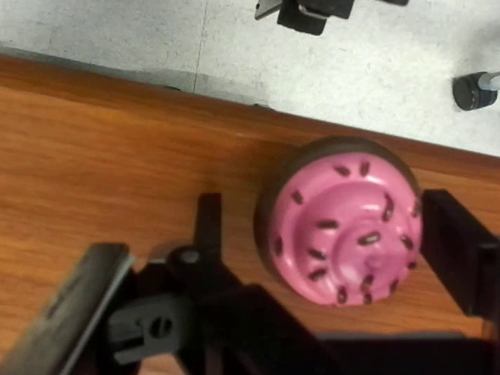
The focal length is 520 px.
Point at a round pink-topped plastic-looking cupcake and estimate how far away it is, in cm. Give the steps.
Position in the image: (337, 213)
Edges: (290, 285), (400, 159)
Size in the image = sqrt((400 - 290)**2 + (285 - 159)**2) = 167 px
Real size ~ 4.7 cm
Distance from the camera = focal length * real size / size in the image = 520 * 4.7 / 167 = 14.6 cm
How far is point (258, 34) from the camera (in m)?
0.906
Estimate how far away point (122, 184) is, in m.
0.167
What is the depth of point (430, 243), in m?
0.164
